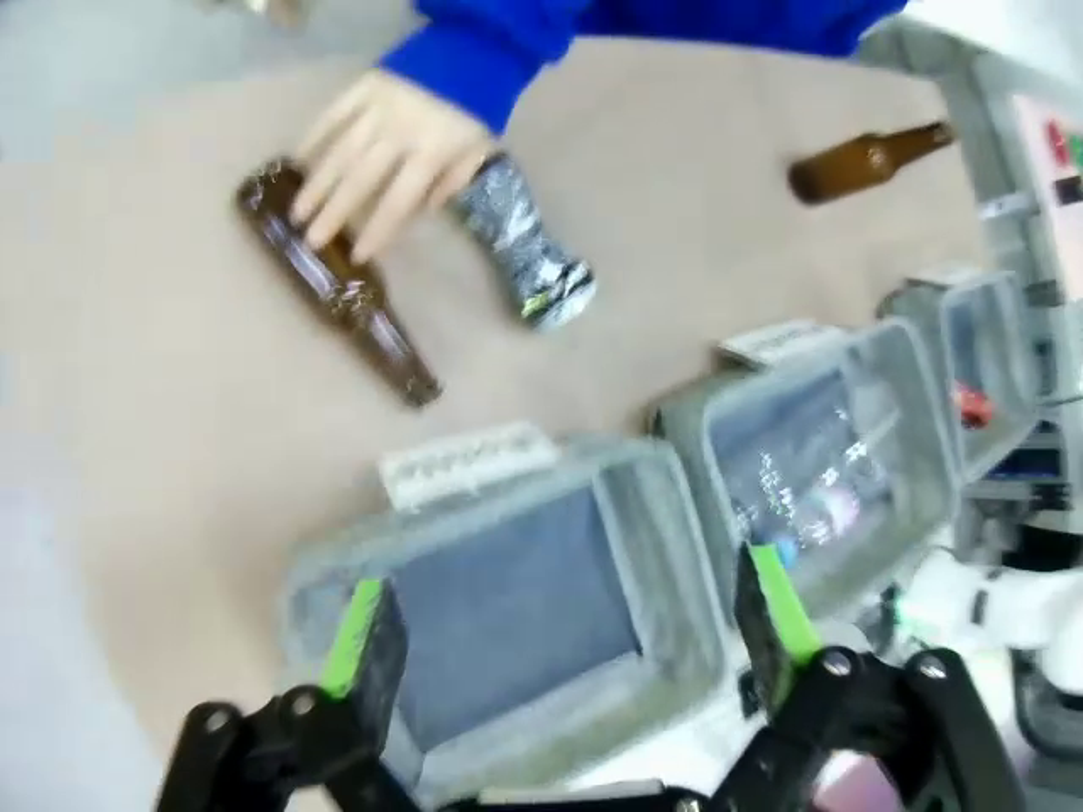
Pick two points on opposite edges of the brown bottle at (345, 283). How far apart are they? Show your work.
Real size: about 4.1 cm
Edges: (320, 303), (371, 264)
Apparent size = sqrt((371 - 320)^2 + (303 - 264)^2) = 64 px
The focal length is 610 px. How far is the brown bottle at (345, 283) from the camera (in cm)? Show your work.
Distance from the camera = focal length * real size / apparent size = 610 * 4.1 / 64 = 39.1 cm
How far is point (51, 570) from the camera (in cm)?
31.9
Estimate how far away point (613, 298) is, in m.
0.495
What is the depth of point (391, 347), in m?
0.387
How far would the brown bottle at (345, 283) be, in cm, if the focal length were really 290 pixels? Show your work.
Distance from the camera = focal length * real size / apparent size = 290 * 4.1 / 64 = 18.6 cm
